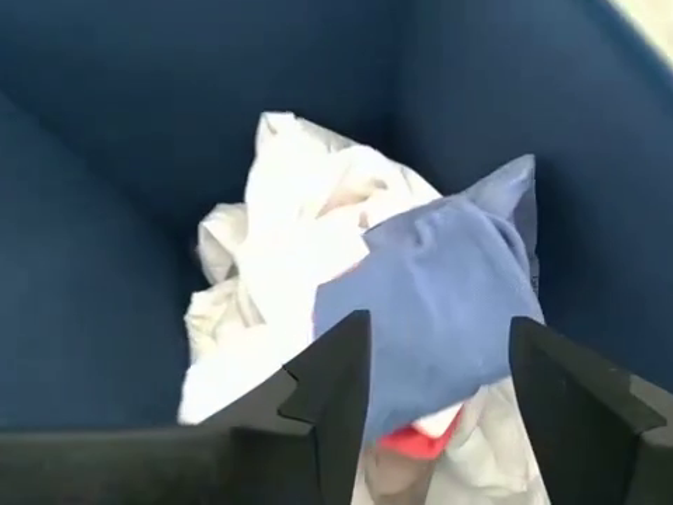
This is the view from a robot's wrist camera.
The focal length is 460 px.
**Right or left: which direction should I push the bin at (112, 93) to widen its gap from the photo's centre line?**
left

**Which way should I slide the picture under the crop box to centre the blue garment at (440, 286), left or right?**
left

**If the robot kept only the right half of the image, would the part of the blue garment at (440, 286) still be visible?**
yes

